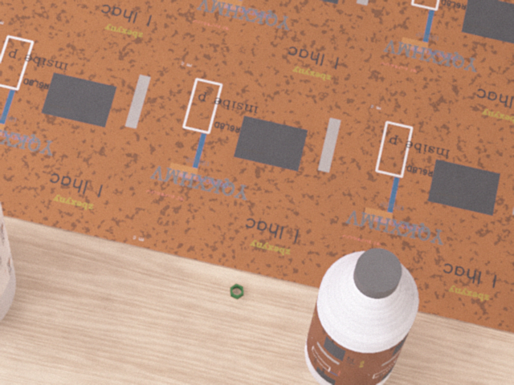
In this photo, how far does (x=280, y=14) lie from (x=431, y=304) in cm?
43.5

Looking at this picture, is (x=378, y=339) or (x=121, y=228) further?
(x=121, y=228)

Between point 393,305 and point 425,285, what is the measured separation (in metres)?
0.949

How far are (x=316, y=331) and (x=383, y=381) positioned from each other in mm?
86

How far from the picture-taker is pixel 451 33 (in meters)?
2.168

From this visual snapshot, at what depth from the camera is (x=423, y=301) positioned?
6.612ft

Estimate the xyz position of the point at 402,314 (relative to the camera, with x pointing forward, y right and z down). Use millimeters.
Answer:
(1092, 95, 80)

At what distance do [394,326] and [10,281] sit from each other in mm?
283

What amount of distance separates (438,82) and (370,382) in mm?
1010

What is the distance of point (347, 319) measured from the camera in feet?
3.573

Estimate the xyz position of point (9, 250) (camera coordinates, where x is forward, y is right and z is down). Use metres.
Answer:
(1.164, -0.173, 0.041)

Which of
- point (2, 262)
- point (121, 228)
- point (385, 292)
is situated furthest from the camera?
point (121, 228)

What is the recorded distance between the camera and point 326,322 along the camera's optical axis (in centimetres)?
110.4

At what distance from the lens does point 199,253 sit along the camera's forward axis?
6.641 ft

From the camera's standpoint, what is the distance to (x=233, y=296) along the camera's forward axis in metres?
1.223

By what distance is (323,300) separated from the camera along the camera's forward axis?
1103 millimetres

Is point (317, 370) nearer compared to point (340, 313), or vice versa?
point (340, 313)

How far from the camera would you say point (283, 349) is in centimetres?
121.3

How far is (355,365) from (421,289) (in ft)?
2.937

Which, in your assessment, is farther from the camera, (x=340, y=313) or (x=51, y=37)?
(x=51, y=37)

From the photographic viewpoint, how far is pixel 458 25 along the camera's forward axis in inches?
85.56

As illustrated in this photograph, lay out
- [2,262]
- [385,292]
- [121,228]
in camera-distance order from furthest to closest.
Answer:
[121,228]
[2,262]
[385,292]

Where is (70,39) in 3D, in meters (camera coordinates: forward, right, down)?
(2.132, -0.238, -0.195)
